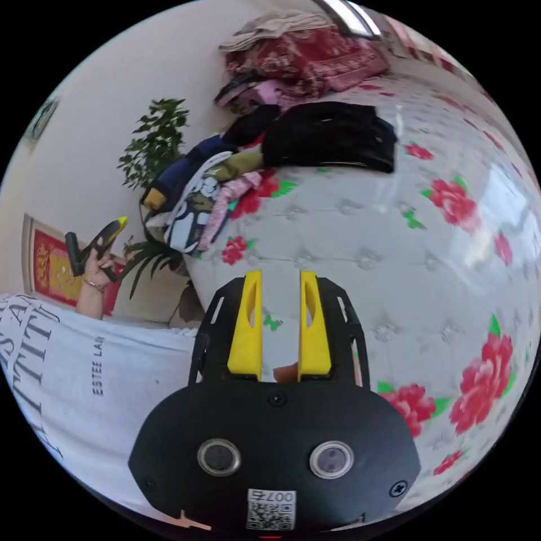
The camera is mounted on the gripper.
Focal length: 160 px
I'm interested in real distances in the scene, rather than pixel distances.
[request] What's the distance between pixel [319, 224] and pixel [287, 150]?
[reply] approx. 275mm
[request] Depth reading at pixel [287, 150]?
[reply] approx. 391mm
[request] How far into the scene is pixel [248, 179], counting from the camera?
[reply] approx. 437mm
[request] please estimate depth for pixel [390, 358]
[reply] approx. 199mm
[request] nearer the camera? pixel [319, 224] or pixel [391, 316]
[reply] pixel [391, 316]
[request] Give the 3D distance separating pixel [391, 316] and pixel [400, 203].
[reply] approx. 238mm
